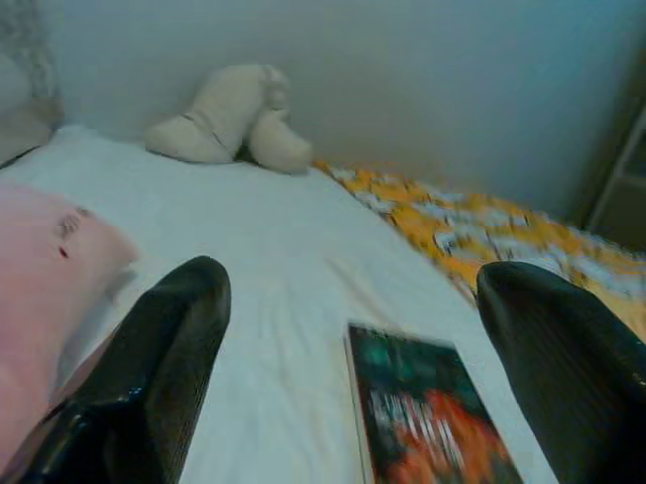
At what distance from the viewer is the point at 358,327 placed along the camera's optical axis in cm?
49.8

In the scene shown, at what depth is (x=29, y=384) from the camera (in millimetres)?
237

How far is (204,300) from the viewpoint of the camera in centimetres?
8.7

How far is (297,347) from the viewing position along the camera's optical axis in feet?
1.525

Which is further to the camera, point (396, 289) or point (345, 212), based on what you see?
point (345, 212)

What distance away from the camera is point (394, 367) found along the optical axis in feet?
1.464

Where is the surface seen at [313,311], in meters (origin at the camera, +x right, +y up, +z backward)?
(-0.010, -0.096, -0.545)

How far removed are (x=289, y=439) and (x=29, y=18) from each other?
120.8cm

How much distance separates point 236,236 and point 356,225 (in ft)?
1.032

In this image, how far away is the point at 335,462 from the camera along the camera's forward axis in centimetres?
33.7

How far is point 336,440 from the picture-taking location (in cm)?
35.7

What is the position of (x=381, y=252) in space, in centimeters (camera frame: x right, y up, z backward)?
(11.8, -2.8, -80.4)

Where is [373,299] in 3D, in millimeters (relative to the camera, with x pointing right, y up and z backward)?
(79, -92, -611)

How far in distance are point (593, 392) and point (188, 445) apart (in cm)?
7.3

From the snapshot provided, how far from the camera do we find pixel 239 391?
0.383m

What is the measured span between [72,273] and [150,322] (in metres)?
0.303

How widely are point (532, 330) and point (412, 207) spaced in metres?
1.114

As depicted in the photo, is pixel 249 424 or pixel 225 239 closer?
pixel 249 424

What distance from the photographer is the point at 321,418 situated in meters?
0.375

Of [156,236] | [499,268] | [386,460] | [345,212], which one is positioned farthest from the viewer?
[345,212]

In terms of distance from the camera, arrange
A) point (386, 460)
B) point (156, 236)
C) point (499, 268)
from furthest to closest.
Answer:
point (156, 236), point (386, 460), point (499, 268)

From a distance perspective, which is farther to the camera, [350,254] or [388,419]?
[350,254]

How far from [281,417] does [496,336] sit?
31.0 centimetres
